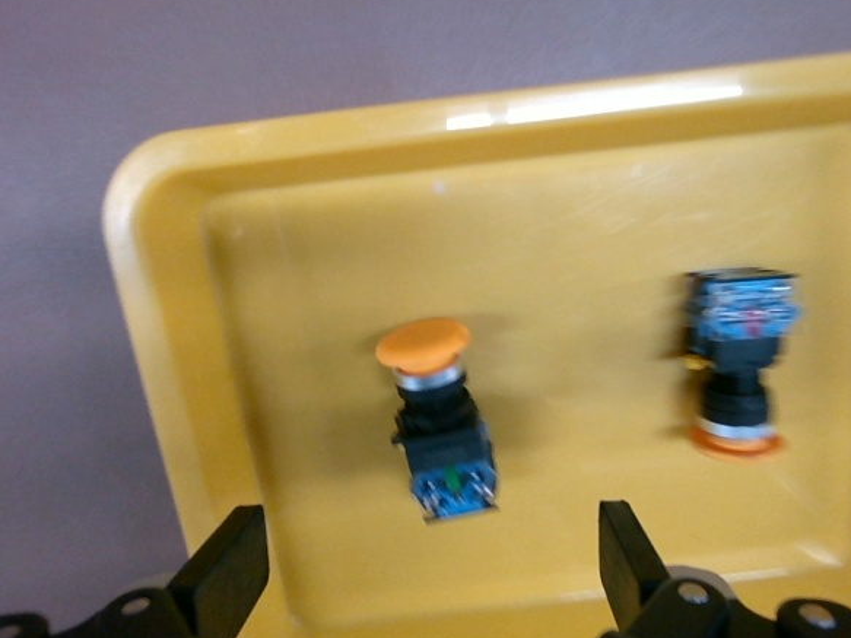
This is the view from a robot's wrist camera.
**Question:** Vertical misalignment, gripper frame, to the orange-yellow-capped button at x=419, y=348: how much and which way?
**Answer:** 3.7 cm up in the tool frame.

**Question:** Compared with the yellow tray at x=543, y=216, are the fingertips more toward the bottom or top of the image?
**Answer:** The fingertips are closer to the bottom edge than the yellow tray at x=543, y=216.

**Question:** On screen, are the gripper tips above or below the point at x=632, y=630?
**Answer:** In the camera image, the gripper tips are above the point at x=632, y=630.

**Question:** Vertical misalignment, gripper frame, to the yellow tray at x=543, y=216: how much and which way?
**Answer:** 8.9 cm up in the tool frame.

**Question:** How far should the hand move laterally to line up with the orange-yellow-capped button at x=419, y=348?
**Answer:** Roughly 0.9 cm to the left for the orange-yellow-capped button at x=419, y=348.

